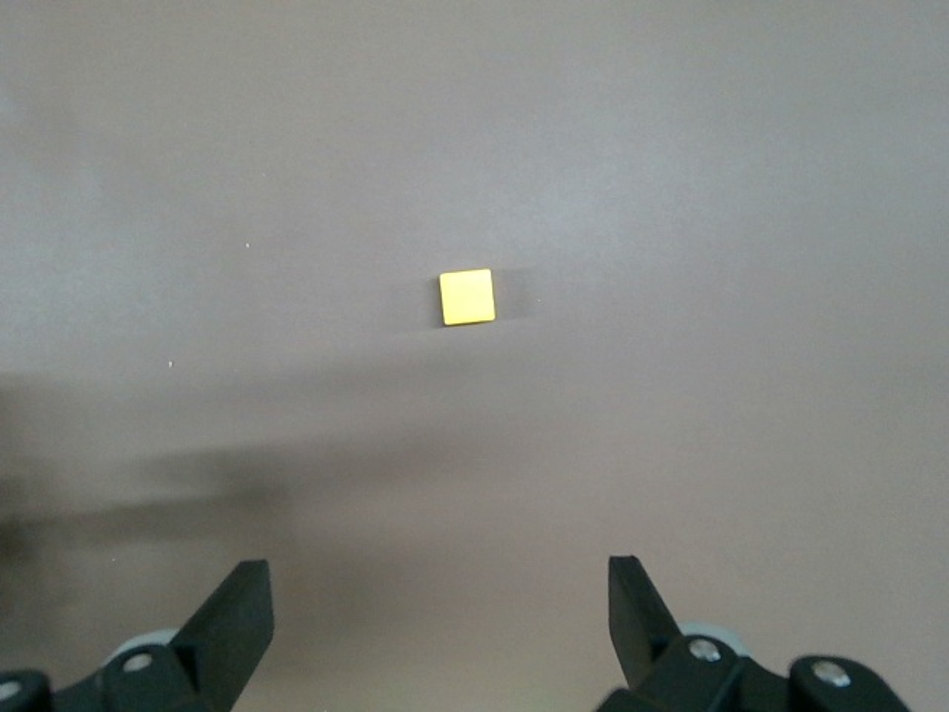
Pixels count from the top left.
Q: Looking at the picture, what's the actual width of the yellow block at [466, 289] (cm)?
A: About 5.0cm.
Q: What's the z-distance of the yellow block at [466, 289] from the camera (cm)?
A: About 57.3cm.
